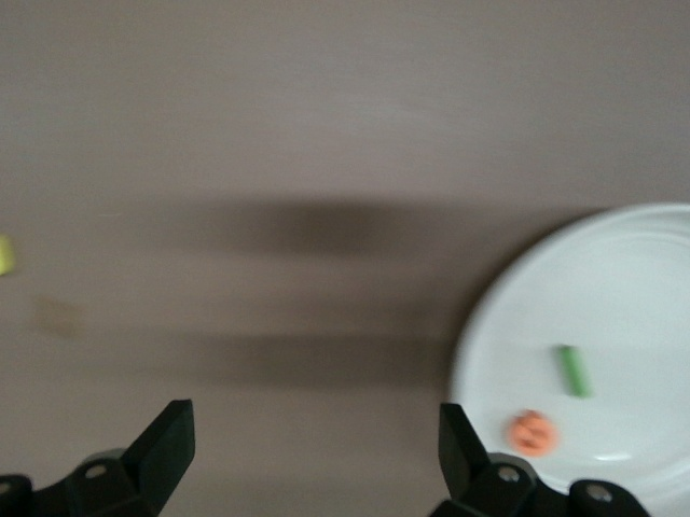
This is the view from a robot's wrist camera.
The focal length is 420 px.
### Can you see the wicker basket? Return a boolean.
False

